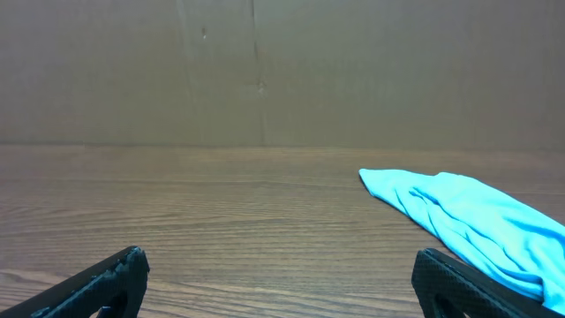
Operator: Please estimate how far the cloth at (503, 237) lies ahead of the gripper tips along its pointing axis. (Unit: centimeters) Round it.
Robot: 20
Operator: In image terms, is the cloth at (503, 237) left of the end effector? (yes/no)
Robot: No.
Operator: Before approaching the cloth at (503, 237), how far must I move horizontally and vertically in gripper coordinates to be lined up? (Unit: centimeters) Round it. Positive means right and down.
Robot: (26, 15)
